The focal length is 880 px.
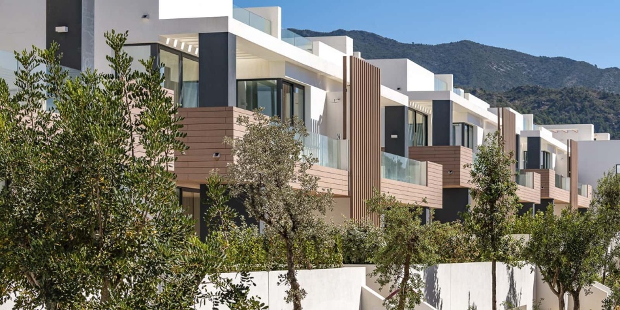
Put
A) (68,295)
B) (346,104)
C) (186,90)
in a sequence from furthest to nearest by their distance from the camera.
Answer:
(346,104) → (186,90) → (68,295)

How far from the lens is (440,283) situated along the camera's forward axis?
2509 cm

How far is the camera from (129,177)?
277 inches

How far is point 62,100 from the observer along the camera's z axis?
25.0ft

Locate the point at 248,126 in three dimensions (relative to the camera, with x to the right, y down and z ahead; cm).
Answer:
(-108, -50, 1539)

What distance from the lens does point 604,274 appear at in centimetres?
3675

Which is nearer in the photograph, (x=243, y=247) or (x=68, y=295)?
(x=68, y=295)

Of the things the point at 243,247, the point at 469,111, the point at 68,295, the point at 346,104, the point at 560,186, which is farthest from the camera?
the point at 560,186

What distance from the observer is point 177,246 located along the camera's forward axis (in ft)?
24.3

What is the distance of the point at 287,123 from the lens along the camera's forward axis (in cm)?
1582

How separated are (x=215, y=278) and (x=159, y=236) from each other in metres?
0.78

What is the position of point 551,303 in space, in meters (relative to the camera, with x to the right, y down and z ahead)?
(9.92, 6.11, 36.16)

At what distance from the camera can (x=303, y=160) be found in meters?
23.9

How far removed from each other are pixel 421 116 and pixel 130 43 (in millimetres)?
20733

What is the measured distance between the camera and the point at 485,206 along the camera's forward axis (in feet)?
80.1

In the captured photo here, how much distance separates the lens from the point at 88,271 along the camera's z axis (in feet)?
22.4

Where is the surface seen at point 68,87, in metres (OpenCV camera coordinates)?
(-1.98, -0.56, 7.23)

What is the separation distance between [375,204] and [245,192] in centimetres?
567

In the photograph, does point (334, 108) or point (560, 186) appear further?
point (560, 186)

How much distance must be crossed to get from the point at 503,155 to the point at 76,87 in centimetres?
1854

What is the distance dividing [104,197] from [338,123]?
23703mm

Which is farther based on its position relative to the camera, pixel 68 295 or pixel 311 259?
pixel 311 259

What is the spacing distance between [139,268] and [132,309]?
0.45 m
